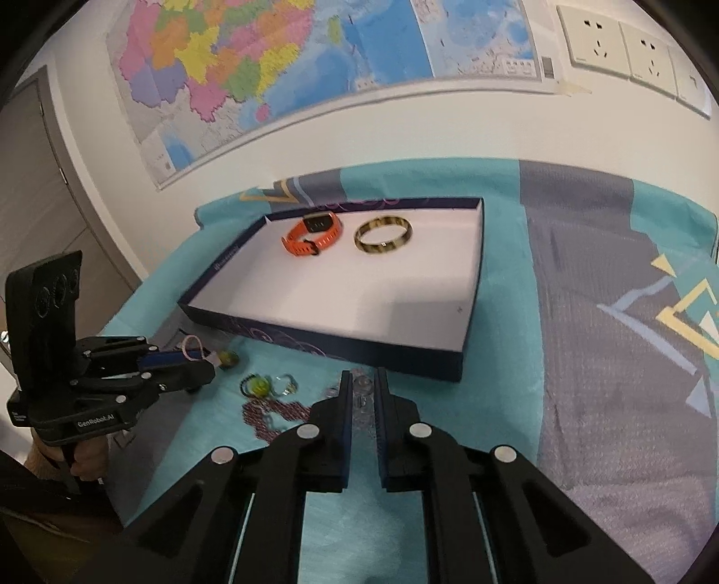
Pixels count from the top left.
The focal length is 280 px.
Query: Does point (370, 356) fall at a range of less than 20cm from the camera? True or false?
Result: true
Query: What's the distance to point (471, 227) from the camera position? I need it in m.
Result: ~0.26m
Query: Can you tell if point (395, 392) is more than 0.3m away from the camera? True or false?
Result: false
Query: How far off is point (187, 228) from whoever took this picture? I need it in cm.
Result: ~68cm
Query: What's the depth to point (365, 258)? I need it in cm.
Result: ~26cm
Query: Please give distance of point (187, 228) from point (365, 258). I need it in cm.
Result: ~69cm
